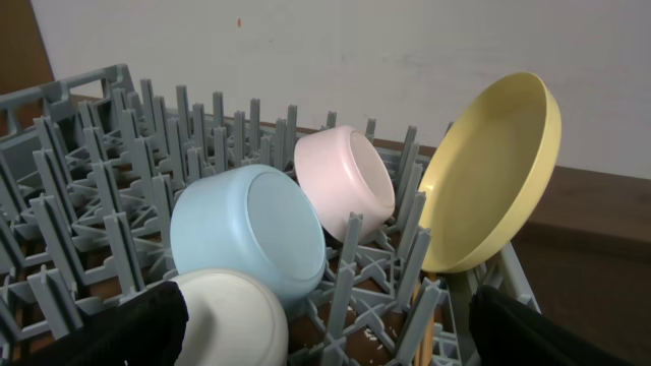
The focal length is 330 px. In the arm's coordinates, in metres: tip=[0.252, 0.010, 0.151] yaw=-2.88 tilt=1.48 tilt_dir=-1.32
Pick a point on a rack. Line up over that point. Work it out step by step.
Rack: at (82, 203)
Going straight down, the gripper lands: below the picture
Gap right in the picture ≈ -0.239 m
Gap up in the picture ≈ 0.216 m
Picture right, in the arm's axes = (cos(yaw), sin(yaw)) = (cos(-2.88), sin(-2.88)) = (-0.966, -0.259)
Picture up, in the arm's axes = (-sin(yaw), cos(yaw)) = (0.259, -0.966)
Move = gap right × picture right + gap up × picture up = -0.239 × (-0.966, -0.259) + 0.216 × (0.259, -0.966) = (0.287, -0.147) m
New position = tip + move = (0.252, 0.010) + (0.287, -0.147) = (0.539, -0.137) m
Length of the move = √(0.287² + (-0.147)²) = 0.322 m
Lined up already (within 0.02 m)? 0.322 ≥ 0.02, so no
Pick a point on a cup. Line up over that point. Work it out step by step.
Cup: at (229, 320)
Going straight down, the gripper lands: below the picture
Gap right in the picture ≈ -0.032 m
Gap up in the picture ≈ 0.013 m
Picture right, in the arm's axes = (cos(yaw), sin(yaw)) = (cos(-2.88), sin(-2.88)) = (-0.966, -0.259)
Picture up, in the arm's axes = (-sin(yaw), cos(yaw)) = (0.259, -0.966)
Move = gap right × picture right + gap up × picture up = -0.032 × (-0.966, -0.259) + 0.013 × (0.259, -0.966) = (0.034, -0.004) m
New position = tip + move = (0.252, 0.010) + (0.034, -0.004) = (0.286, 0.006) m
Length of the move = √(0.034² + (-0.004)²) = 0.034 m
Lined up already (within 0.02 m)? 0.034 ≥ 0.02, so no
